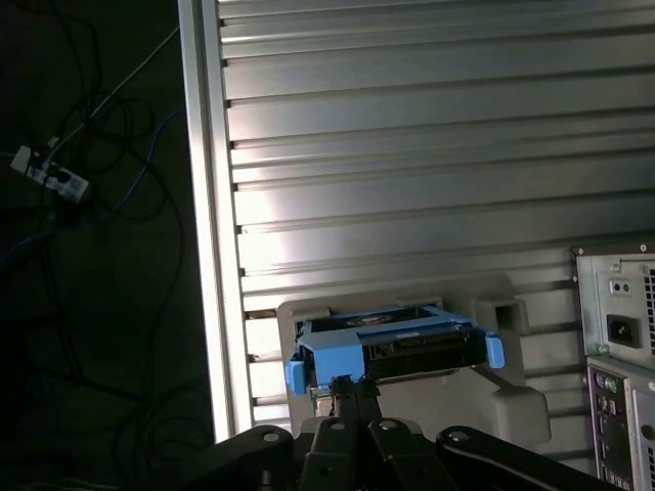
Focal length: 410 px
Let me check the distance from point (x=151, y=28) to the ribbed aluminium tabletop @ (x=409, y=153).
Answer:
Roughly 117.5 cm.
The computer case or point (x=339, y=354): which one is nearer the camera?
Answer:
Looks like point (x=339, y=354).
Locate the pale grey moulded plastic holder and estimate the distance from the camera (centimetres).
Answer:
(x=513, y=394), 23.2 cm
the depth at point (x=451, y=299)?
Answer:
Close to 36.8 cm.
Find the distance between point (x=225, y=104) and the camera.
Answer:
The depth is 37.7 cm.
